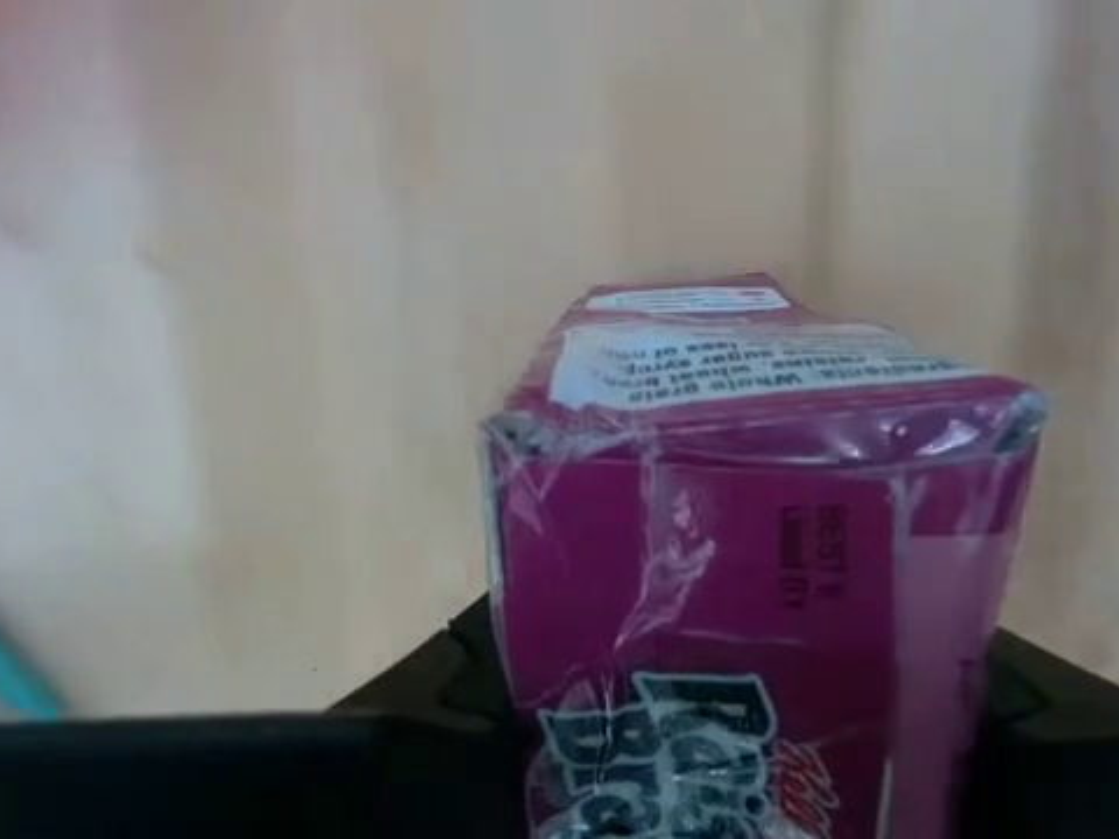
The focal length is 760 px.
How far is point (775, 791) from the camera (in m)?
0.062
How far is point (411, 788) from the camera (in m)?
0.042
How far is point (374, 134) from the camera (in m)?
0.199
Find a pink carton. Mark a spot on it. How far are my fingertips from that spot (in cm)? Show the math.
Where the fingertips would meet: pixel (691, 559), depth ≈ 11.0 cm
Pink carton: pixel (768, 537), depth ≈ 5.6 cm
Ahead = object depth - fingertip depth = 5.6 - 11.0 = -5.4 cm
Right of the fingertips ≈ 0.1 cm
Down from the fingertips ≈ -1.1 cm
Straight-line distance = sqrt(ahead^2 + right^2 + down^2) = sqrt((-5.4)^2 + 0.1^2 + (-1.1)^2) = 5.5 cm
